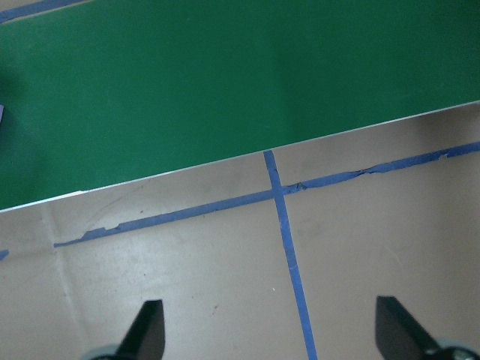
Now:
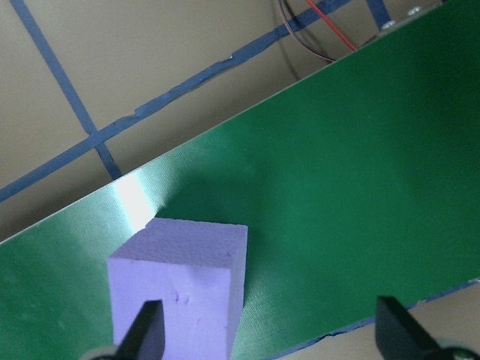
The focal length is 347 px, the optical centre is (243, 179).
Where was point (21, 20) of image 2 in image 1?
out of view
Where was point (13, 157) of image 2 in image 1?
out of view
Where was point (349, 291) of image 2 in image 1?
[424, 88]
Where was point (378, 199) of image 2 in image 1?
[459, 23]
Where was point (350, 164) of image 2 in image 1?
out of view
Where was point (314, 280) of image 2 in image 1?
[401, 75]
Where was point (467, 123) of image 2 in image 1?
out of view
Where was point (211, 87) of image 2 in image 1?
out of view
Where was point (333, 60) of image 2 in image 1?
out of view
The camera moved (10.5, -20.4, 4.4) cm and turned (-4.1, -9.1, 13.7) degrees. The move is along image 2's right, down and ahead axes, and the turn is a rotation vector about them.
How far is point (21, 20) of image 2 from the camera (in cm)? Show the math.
Match in image 1: out of view, so can't triangulate
Estimated depth ≈ 27.6 cm
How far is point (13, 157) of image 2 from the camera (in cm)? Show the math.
Match in image 1: out of view, so can't triangulate
Estimated depth ≈ 30.0 cm
